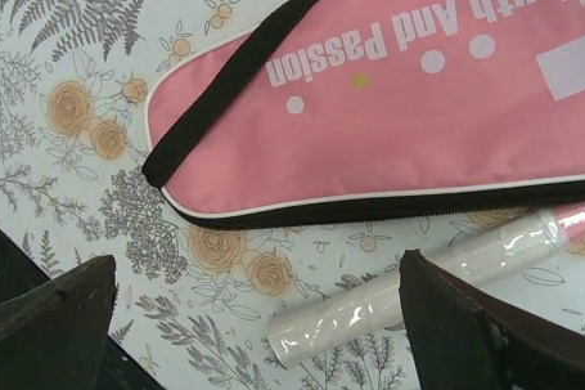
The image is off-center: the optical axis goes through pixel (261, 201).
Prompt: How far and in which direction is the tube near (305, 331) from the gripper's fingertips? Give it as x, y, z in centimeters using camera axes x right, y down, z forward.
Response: (2.6, 5.4, 13.6)

